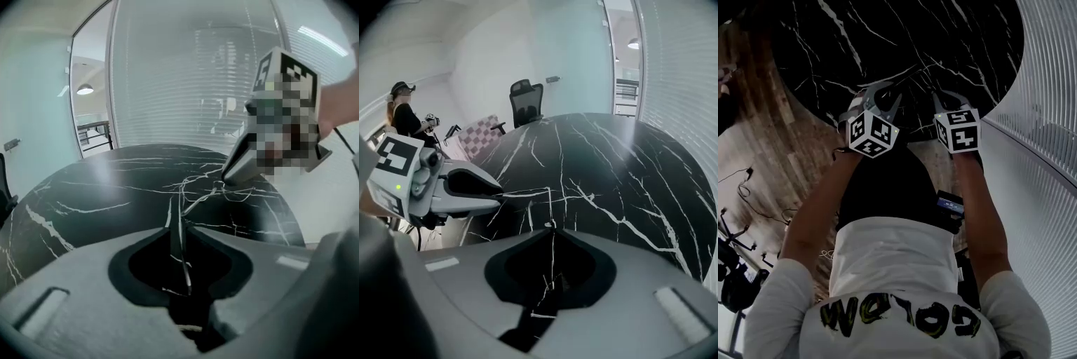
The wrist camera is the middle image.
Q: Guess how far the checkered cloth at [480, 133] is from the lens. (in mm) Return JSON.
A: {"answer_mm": 1241}
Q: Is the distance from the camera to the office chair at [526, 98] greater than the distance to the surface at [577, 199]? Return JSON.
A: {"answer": true}
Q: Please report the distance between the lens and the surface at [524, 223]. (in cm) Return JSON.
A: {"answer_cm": 16.9}
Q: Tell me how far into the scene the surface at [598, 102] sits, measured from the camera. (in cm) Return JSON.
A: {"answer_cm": 117.5}
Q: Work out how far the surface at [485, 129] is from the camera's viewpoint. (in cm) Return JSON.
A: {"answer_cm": 128.9}
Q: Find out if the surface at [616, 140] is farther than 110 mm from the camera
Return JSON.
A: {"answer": true}
